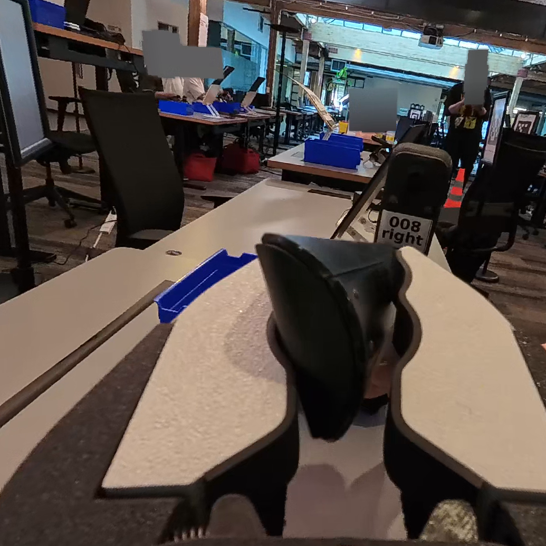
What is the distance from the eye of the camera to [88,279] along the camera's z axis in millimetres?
804

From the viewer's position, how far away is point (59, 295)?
2.422 feet

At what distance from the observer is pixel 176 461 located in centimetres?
6.9

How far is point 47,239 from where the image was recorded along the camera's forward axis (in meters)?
2.957

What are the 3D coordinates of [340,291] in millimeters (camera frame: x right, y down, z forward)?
(14, 4, 83)

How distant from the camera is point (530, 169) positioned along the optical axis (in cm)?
192.6

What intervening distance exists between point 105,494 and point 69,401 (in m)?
0.490

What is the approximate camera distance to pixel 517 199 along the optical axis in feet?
6.583

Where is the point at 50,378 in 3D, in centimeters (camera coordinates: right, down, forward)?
(-24.3, 12.2, 54.2)

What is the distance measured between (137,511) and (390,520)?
1.273 ft

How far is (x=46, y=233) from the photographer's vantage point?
9.991ft

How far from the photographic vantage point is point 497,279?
2973 mm

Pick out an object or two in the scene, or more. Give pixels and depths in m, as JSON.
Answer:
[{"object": "remote", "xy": [324, 330], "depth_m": 0.085}, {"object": "grey bench", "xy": [6, 352], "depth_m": 0.588}]
